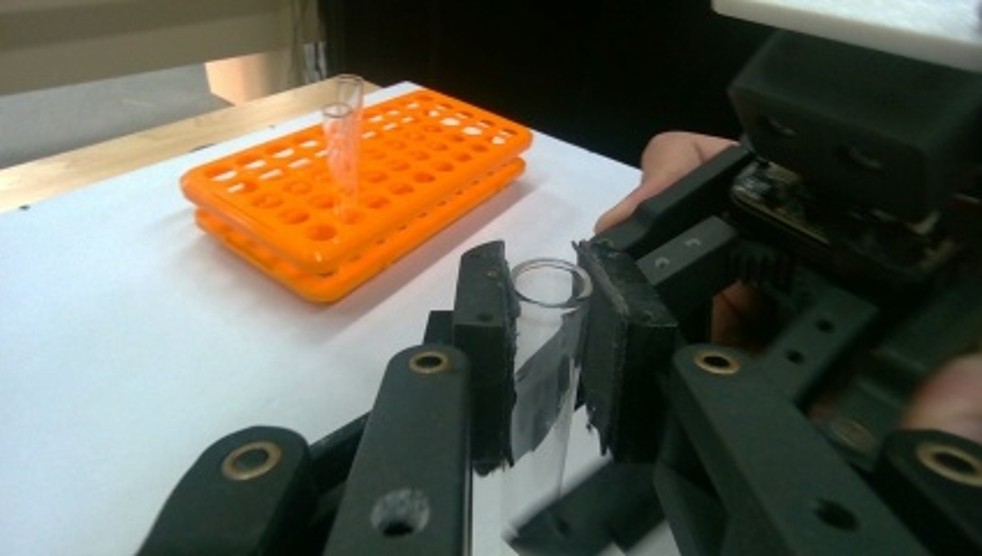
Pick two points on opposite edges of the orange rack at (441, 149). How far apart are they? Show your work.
Real span ≈ 23.8 cm
Opposite edges: (227, 247), (529, 141)
Apparent span = √((529 - 227)² + (247 - 141)²) = 320 px
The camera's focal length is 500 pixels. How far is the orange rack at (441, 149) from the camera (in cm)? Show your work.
Depth = focal length · real span / apparent span = 500 · 23.8 / 320 = 37.2 cm
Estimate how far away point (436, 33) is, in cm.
131.5
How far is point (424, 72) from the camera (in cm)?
141.2
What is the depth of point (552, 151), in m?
0.509
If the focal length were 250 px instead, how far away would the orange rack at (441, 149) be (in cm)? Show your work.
Depth = focal length · real span / apparent span = 250 · 23.8 / 320 = 18.6 cm
